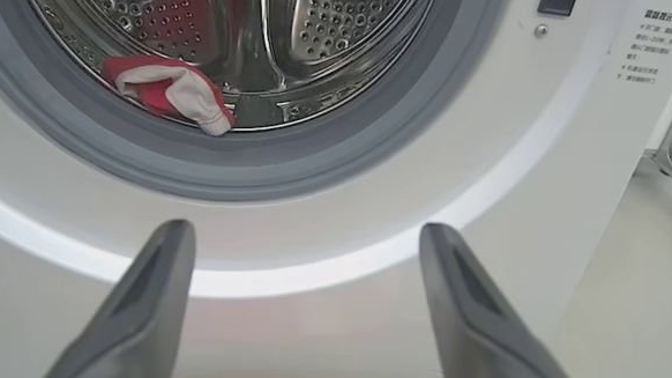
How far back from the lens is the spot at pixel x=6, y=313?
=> 38.6 cm
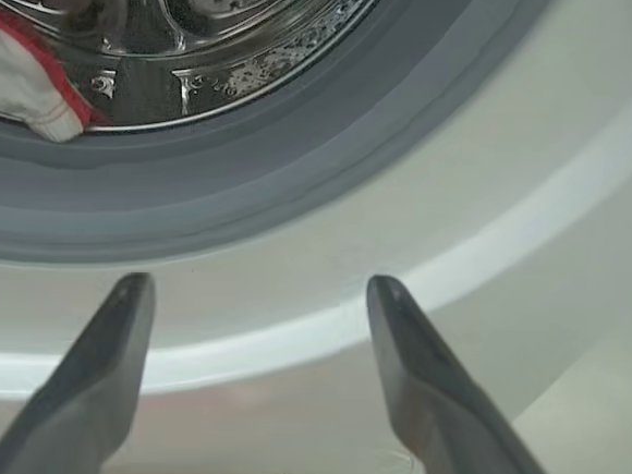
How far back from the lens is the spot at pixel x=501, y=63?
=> 18.4 cm
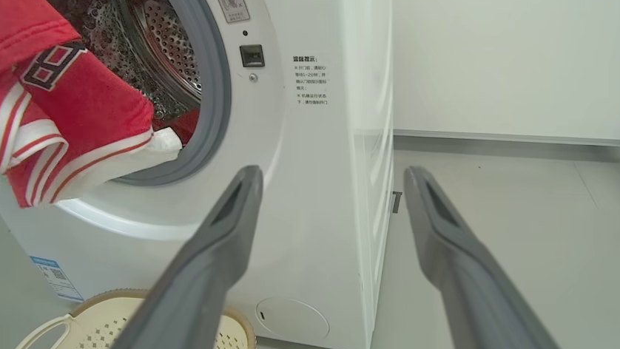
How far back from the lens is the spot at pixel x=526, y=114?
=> 84.9 cm
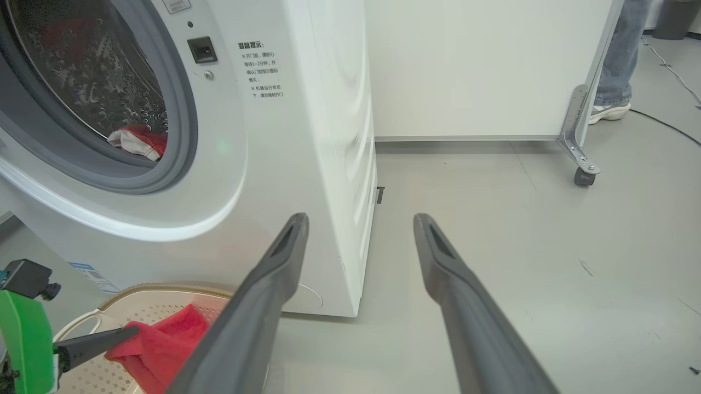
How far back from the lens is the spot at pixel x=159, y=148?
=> 40.6 cm
